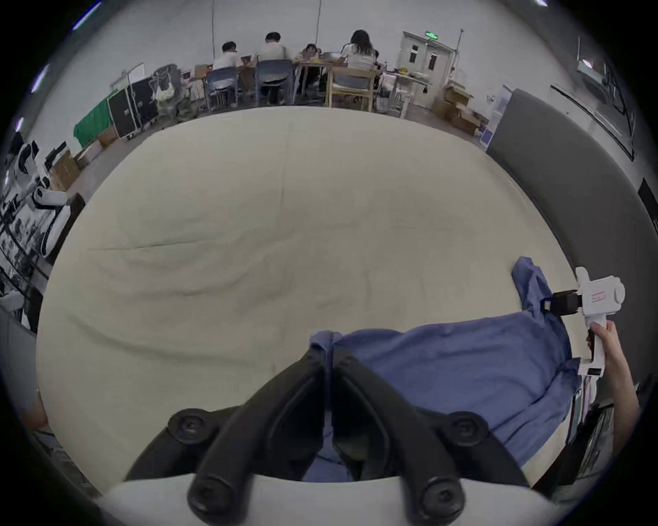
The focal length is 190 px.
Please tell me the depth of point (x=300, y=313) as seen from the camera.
The camera is 22.9 cm from point (x=300, y=313).
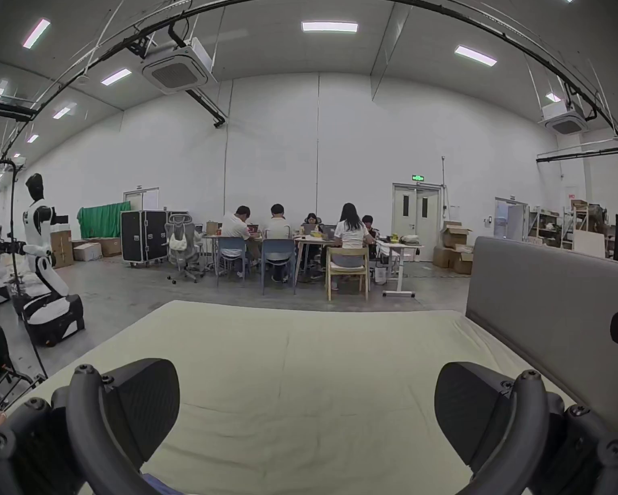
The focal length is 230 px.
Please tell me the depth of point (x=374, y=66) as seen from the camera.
The camera is 493.7 cm from point (x=374, y=66).
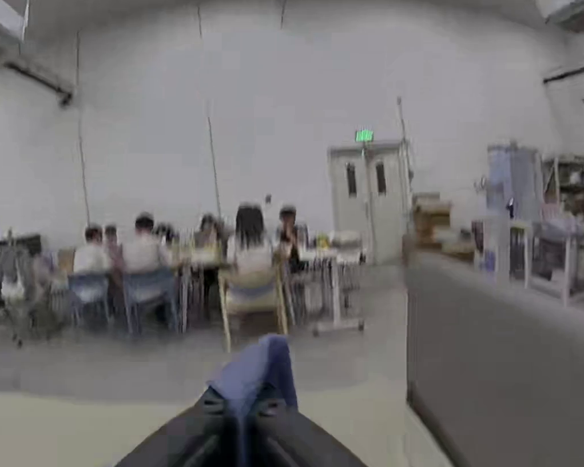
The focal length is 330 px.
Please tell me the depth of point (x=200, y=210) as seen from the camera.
The camera is 574.1 cm from point (x=200, y=210).
